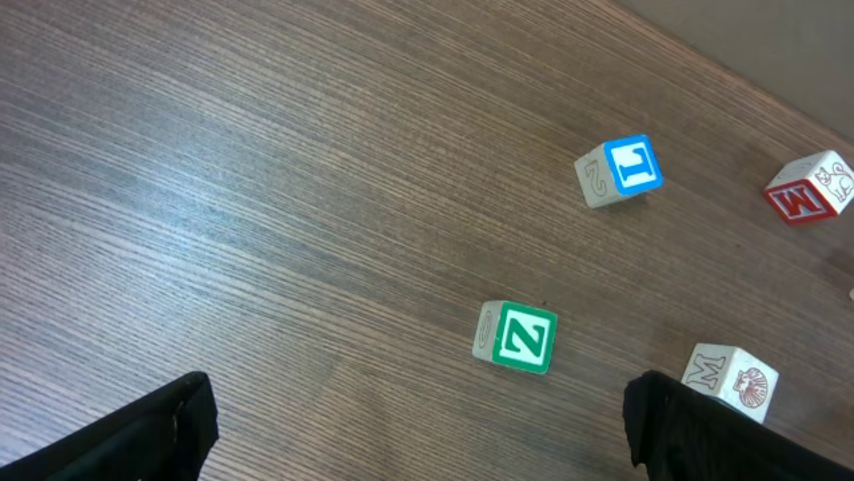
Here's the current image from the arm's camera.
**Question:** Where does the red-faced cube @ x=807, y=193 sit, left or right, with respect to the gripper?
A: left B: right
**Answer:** B

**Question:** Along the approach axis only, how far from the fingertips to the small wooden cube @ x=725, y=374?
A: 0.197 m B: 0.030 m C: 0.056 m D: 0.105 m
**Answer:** D

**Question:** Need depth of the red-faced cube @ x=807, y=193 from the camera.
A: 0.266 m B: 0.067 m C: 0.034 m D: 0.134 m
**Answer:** A

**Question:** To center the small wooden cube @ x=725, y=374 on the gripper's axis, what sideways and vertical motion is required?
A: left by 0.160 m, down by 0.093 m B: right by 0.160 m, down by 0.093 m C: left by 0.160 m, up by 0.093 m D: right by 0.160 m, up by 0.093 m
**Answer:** B

